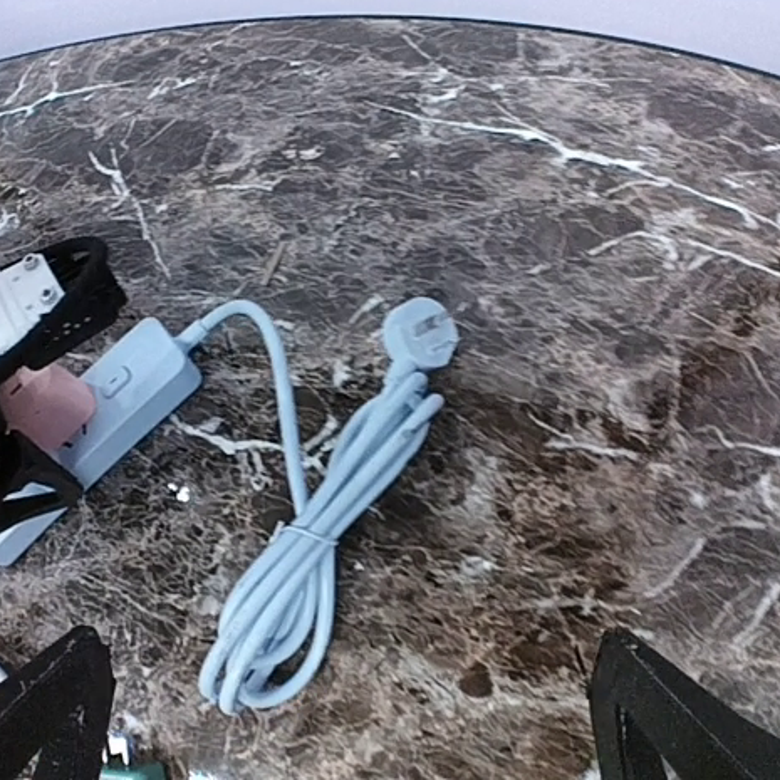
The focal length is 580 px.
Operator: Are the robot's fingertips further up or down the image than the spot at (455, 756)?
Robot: The robot's fingertips are further up in the image.
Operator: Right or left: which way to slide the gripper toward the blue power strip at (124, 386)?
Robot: For the blue power strip at (124, 386), it's left.
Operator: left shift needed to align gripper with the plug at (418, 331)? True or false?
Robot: false
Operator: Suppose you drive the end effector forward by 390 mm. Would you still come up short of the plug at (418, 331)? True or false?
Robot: false
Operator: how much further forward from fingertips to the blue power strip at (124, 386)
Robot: About 0.196 m along the axis.
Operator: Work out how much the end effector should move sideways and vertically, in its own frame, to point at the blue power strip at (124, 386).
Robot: The gripper should go 0.121 m left and 0.040 m down.
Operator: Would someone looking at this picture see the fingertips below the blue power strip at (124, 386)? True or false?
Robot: True.
